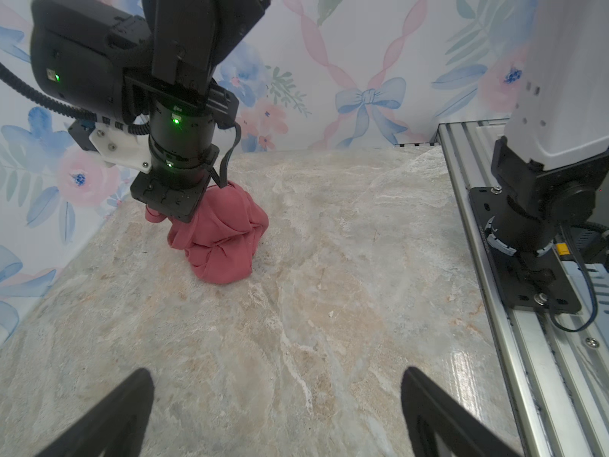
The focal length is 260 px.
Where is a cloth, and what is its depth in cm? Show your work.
Location: (218, 240)
Edge pixels: (191, 264), (257, 205)
Apparent size = sqrt((257 - 191)^2 + (264 - 205)^2) = 89 px
True size: about 13.3 cm
Distance = focal length * true size / apparent size = 260 * 13.3 / 89 = 38.9 cm
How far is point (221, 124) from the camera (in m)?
0.230
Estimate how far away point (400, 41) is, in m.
0.470
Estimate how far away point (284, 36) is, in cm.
50.9
